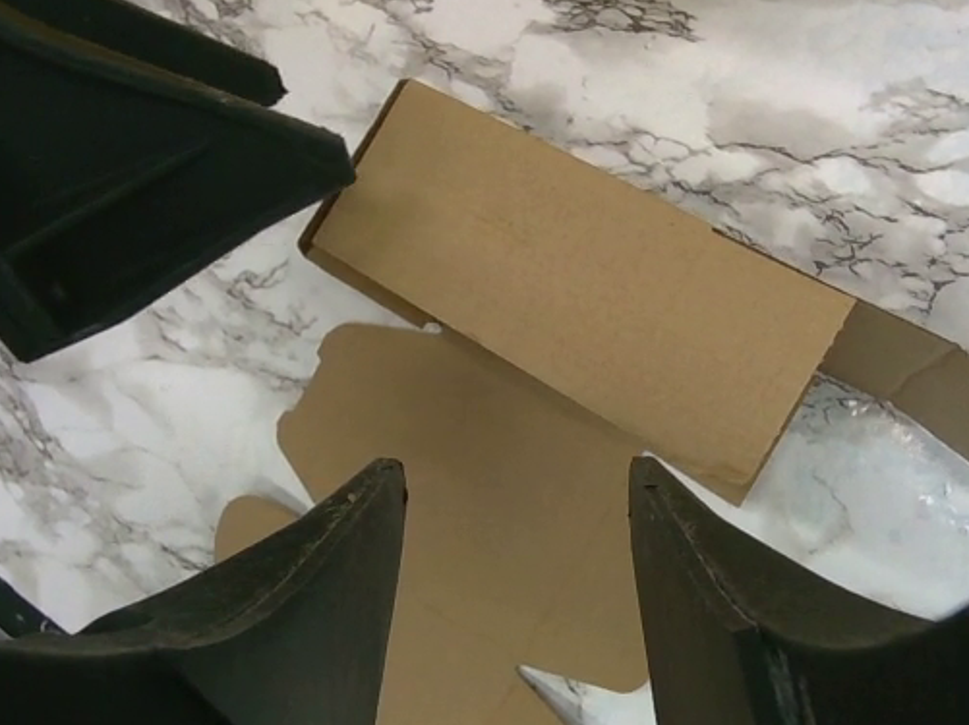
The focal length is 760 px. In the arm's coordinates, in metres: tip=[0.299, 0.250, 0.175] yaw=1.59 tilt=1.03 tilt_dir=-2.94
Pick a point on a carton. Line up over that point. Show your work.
Carton: pixel (598, 310)
Where the gripper would land: (647, 472)
Error right in the image ≈ 0.006 m (measured in the arm's xy plane; from this camera angle, the point appears left of the landing spot)
Error up in the image ≈ 0.042 m
Image right, in the arm's axes = (cos(yaw), sin(yaw)) = (cos(1.59), sin(1.59)) = (-0.019, 1.000)
Image up, in the arm's axes = (-sin(yaw), cos(yaw)) = (-1.000, -0.019)
Move = error right * image right + error up * image up = 0.006 * (-0.019, 1.000) + 0.042 * (-1.000, -0.019) = (-0.042, 0.005) m
Goal = tip + move = (0.299, 0.250) + (-0.042, 0.005) = (0.257, 0.255) m
Distance to move = sqrt((-0.042)^2 + 0.005^2) = 0.042 m
Already lined up (within 0.02 m)? 0.042 >= 0.02, so no
